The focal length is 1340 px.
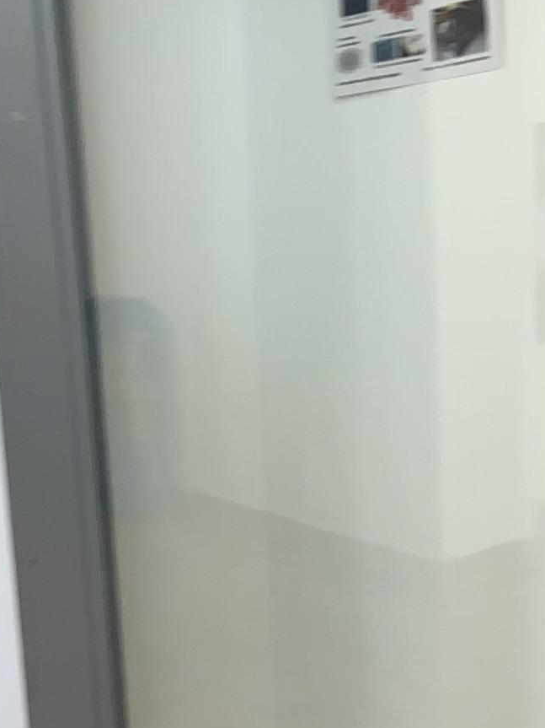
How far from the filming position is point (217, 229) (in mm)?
2006

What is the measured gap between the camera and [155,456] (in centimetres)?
198

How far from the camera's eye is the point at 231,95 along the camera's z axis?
1.97 m

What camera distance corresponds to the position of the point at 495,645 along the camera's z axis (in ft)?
5.46

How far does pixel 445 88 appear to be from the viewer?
1625 mm

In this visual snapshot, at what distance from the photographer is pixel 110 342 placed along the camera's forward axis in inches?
75.2

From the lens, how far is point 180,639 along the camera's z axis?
2025 mm
